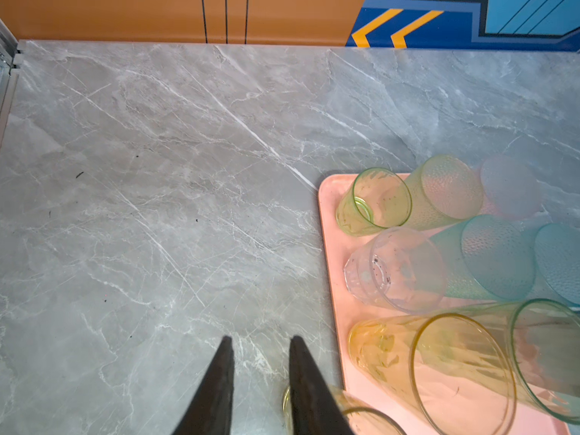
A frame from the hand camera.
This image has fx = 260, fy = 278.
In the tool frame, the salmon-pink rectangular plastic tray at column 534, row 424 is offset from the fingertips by 0.333 m right, 0.279 m down and 0.104 m forward.
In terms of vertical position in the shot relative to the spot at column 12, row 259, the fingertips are further down.
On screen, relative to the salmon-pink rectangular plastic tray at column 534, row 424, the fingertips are higher.
